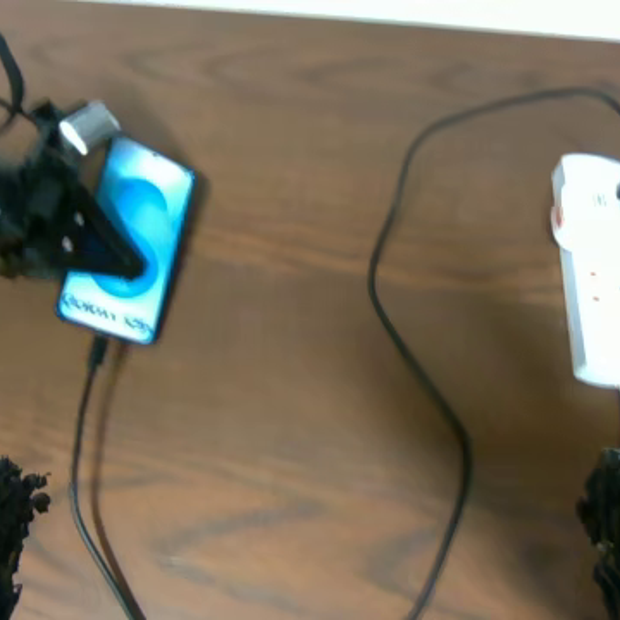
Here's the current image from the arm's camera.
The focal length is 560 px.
Would moving the gripper right in the camera's view bring it closer to the charger?
yes
Which side of the frame, right or left, would you cut away to lose the charger while keeping the phone?
right
To approach the phone, should a gripper at the image's centre head left or right in the picture?
left
